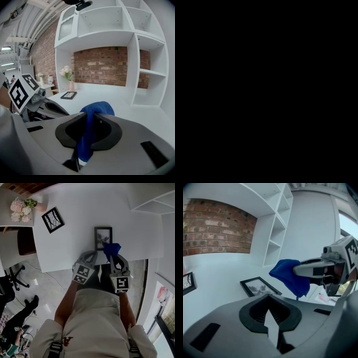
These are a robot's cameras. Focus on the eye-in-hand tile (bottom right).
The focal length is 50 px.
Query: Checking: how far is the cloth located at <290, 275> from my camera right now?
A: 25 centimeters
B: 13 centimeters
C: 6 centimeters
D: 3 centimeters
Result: B
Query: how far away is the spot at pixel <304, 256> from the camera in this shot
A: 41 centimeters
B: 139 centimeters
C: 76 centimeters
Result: C
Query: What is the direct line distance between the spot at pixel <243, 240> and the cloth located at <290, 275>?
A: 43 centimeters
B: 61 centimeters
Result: B
